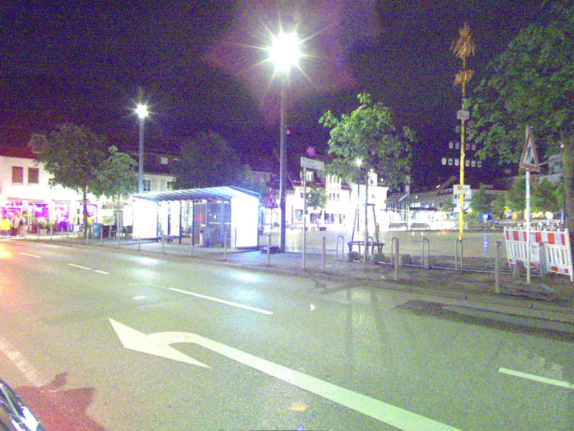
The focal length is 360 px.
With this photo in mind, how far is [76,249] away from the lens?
60.3ft

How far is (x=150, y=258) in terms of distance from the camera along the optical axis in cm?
1354

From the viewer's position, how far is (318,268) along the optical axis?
10.0 meters

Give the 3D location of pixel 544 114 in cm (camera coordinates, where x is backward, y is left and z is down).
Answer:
(-896, -646, -245)

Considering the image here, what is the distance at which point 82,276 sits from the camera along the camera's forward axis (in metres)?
9.04

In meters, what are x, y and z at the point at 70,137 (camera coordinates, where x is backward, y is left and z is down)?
(-26.10, 15.80, -5.56)

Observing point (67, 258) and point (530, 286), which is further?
point (67, 258)

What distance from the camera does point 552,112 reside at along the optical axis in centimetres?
765

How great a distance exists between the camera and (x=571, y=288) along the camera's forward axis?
6.89 metres

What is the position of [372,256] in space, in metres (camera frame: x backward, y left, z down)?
(-11.33, -2.72, 1.27)

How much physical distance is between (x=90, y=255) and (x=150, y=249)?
2455 mm

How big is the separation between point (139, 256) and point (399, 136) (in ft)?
35.6

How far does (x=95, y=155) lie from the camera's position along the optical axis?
85.6 feet

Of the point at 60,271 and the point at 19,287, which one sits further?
the point at 60,271

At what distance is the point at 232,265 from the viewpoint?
425 inches

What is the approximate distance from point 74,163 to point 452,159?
25722 mm

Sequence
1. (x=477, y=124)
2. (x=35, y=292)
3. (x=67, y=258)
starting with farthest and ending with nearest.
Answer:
1. (x=67, y=258)
2. (x=477, y=124)
3. (x=35, y=292)

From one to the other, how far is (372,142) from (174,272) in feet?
24.8

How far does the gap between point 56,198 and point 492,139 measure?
124 feet

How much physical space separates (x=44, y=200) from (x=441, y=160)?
3479 cm

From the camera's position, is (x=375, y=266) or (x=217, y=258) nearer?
(x=375, y=266)

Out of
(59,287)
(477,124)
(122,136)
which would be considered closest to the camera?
(59,287)

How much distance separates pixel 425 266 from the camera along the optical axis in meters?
9.70
